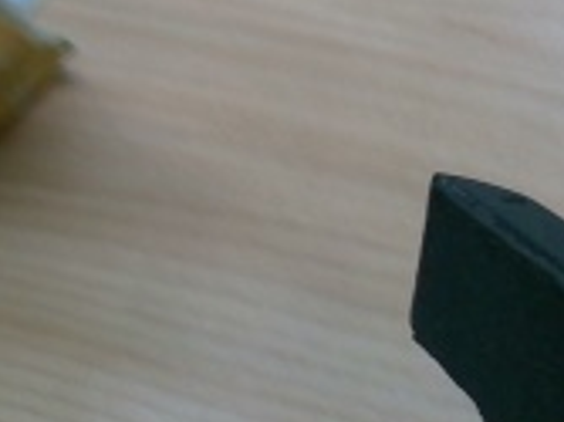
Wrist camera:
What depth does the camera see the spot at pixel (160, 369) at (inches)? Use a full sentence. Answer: The spot at pixel (160, 369) lies at roughly 7.0 in from the camera.
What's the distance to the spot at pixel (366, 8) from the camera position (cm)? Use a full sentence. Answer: Along the camera's viewing axis, the spot at pixel (366, 8) is 26.4 cm out.
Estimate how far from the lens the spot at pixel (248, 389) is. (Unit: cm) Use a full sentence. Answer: From the lens, the spot at pixel (248, 389) is about 17.7 cm away.
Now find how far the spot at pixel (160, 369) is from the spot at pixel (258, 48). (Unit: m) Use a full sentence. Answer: The spot at pixel (258, 48) and the spot at pixel (160, 369) sit about 0.119 m from each other.
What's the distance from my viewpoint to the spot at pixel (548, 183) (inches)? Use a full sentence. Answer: The range from the camera to the spot at pixel (548, 183) is 8.7 in.
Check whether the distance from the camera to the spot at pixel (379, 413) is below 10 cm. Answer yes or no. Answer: No
